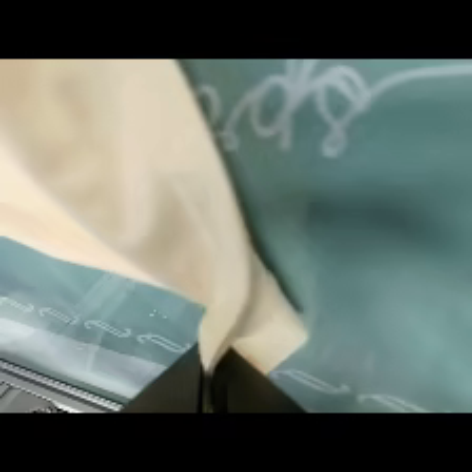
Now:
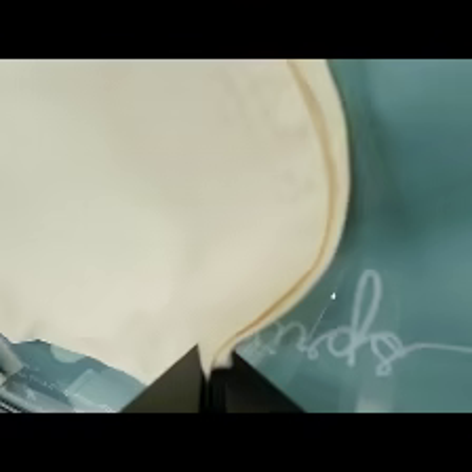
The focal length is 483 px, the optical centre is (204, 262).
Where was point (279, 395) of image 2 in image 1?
on the gripper
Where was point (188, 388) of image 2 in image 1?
on the gripper
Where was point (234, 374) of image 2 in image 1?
on the gripper
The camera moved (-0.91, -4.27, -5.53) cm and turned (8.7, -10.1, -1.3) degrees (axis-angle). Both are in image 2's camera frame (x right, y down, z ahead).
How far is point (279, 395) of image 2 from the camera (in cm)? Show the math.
Match in image 1: it moves with the camera, so can't triangulate
Depth by eye ≈ 14.3 cm
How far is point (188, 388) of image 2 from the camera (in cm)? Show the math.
Match in image 1: it moves with the camera, so can't triangulate
Depth by eye ≈ 14.8 cm
